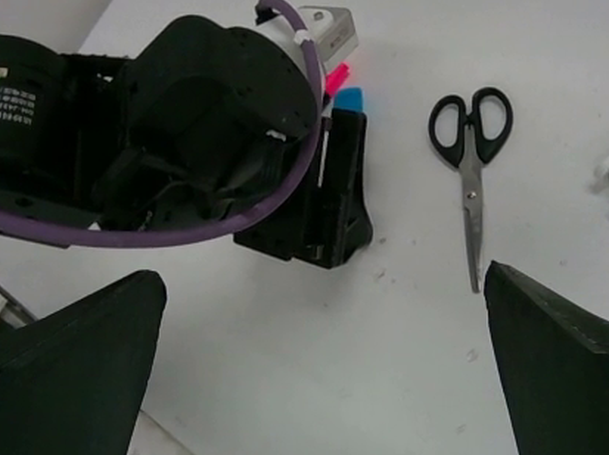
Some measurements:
Prompt: Tell me how far into the scene the point at column 487, row 261 sits, measured from the camera. Roughly is fine.
Response: It's roughly 39 centimeters from the lens.

Prompt: Which is nearest the camera out of the point at column 384, row 385 and the point at column 75, row 187?
Response: It looks like the point at column 75, row 187 is nearer.

Prompt: What's the range from the camera to the point at column 555, row 109? Roughly is fine.
Response: About 41 centimeters.

